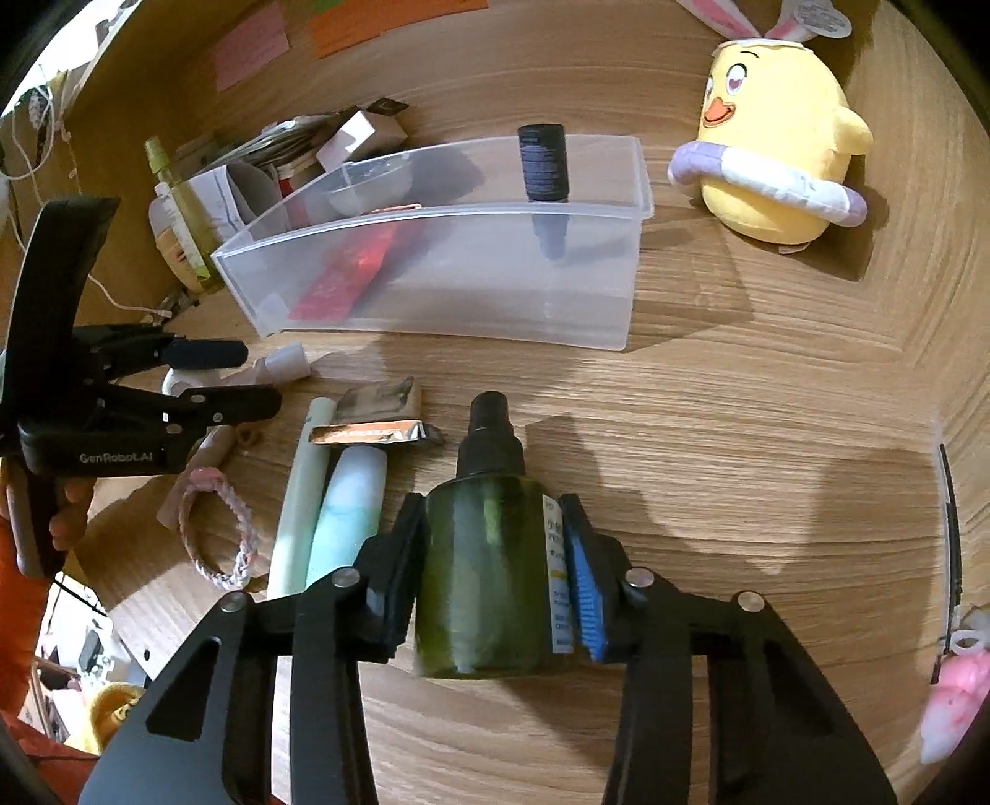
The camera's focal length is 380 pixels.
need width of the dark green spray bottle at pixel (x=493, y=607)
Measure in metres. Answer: about 0.035 metres
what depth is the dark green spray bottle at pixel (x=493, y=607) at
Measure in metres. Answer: about 0.078 metres
